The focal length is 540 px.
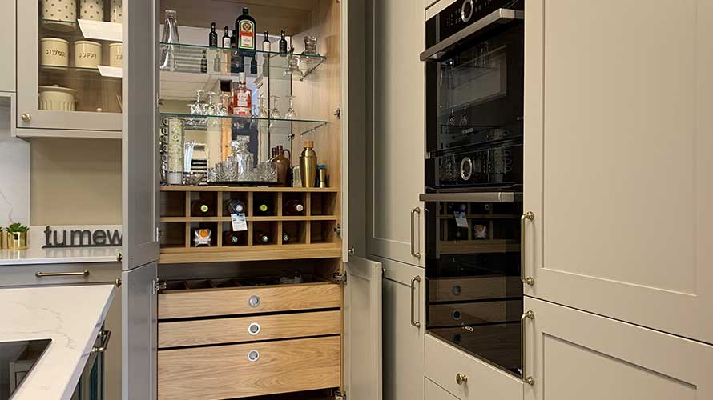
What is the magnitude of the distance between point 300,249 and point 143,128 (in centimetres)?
81

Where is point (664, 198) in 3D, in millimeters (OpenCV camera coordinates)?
(551, -4, 970)

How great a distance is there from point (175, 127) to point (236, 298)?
31.1 inches

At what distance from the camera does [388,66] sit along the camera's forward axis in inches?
86.0

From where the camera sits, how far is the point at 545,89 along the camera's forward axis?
128 cm

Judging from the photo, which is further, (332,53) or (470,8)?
(332,53)

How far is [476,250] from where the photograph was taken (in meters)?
1.60

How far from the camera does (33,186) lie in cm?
253

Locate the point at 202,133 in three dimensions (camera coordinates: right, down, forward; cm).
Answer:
(-70, -30, 247)

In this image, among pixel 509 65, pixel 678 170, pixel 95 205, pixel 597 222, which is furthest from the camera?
pixel 95 205

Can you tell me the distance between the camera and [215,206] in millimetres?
2416

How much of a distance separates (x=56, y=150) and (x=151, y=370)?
3.98ft

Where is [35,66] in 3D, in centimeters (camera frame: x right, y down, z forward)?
(-133, -55, 226)

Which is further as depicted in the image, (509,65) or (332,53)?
(332,53)

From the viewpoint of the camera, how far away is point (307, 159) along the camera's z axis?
8.13 feet

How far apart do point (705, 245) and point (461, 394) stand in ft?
3.09

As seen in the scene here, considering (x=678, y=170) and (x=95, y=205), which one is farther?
(x=95, y=205)

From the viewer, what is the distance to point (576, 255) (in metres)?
1.18

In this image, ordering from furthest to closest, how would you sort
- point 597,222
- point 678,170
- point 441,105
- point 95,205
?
point 95,205, point 441,105, point 597,222, point 678,170

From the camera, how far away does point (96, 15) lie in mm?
2396

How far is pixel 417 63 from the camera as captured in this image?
6.34ft

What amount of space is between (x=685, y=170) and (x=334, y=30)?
68.5 inches

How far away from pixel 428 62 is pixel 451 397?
1.11m
